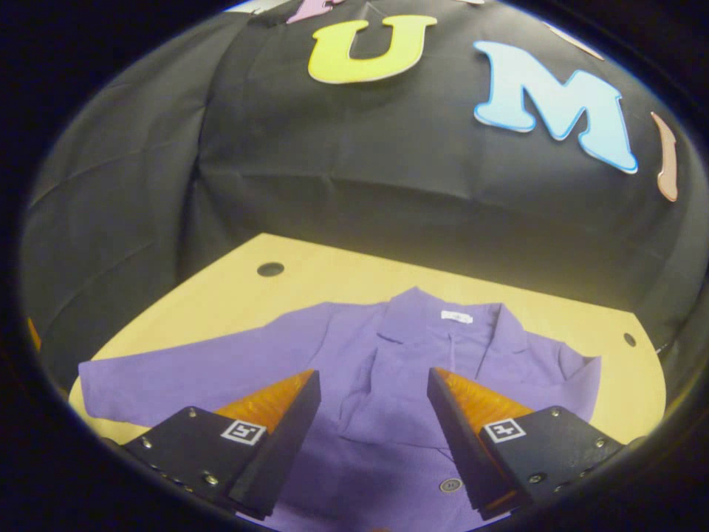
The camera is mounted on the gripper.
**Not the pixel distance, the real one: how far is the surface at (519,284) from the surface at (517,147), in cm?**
It's about 31.7 cm.

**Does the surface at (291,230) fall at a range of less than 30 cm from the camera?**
no

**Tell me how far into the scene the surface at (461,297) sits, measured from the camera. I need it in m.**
Somewhere near 0.382 m.

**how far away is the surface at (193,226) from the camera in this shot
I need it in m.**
That's 0.663 m.

